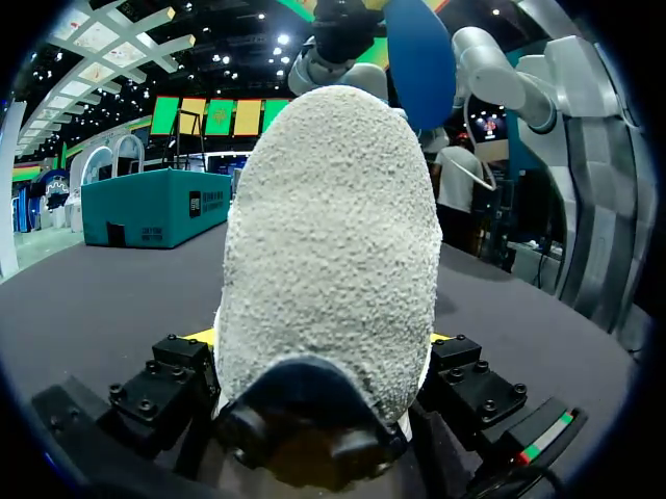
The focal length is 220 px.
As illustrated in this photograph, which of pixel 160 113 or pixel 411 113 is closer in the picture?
pixel 411 113

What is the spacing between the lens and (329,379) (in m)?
0.044

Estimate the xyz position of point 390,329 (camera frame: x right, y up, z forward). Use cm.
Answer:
(1.6, -1.9, 4.9)

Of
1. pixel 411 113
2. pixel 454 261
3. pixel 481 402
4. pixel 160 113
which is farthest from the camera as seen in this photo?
pixel 160 113

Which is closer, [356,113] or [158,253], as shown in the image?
[356,113]

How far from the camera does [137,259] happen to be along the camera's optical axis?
10.09 inches

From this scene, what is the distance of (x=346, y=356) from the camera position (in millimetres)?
47

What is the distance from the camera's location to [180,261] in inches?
10.77

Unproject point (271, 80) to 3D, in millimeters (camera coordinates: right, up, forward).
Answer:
(-1463, 4517, 4511)

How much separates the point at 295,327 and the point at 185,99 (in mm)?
6701

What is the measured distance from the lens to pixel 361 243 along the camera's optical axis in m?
0.051

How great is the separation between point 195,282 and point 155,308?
0.218ft

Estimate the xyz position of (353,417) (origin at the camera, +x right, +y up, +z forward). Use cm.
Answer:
(0.7, -4.0, 4.0)

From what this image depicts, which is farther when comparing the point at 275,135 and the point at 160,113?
the point at 160,113

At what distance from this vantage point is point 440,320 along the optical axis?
0.176 m

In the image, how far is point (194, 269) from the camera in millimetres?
251

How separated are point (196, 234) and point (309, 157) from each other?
1.503ft

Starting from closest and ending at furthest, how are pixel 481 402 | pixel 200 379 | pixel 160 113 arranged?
pixel 481 402 → pixel 200 379 → pixel 160 113

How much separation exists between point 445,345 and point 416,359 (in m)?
0.030

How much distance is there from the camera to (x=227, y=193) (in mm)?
607

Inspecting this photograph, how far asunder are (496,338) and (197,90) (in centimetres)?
678.6

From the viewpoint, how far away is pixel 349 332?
0.048 metres

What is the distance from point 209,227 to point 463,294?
0.540m
